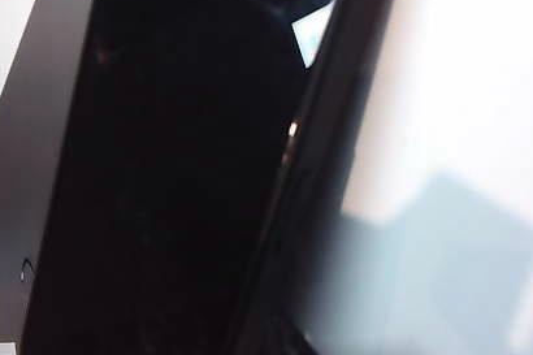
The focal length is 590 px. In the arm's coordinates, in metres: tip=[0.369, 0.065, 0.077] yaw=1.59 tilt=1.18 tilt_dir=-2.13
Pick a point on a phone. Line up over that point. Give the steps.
Phone: at (190, 131)
Spot straight below the gripper: (261, 311)
Error right in the image ≈ -0.023 m
Error up in the image ≈ 0.030 m
Image right, in the arm's axes = (cos(yaw), sin(yaw)) = (cos(1.59), sin(1.59)) = (-0.019, 1.000)
Image up, in the arm's axes = (-sin(yaw), cos(yaw)) = (-1.000, -0.019)
Move = error right · image right + error up · image up = -0.023 · (-0.019, 1.000) + 0.030 · (-1.000, -0.019) = (-0.030, -0.024) m
New position = tip + move = (0.369, 0.065) + (-0.030, -0.024) = (0.339, 0.041) m
Length of the move = √((-0.030)² + (-0.024)²) = 0.038 m
Lined up before moving (within 0.02 m)? 0.038 ≥ 0.02, so no
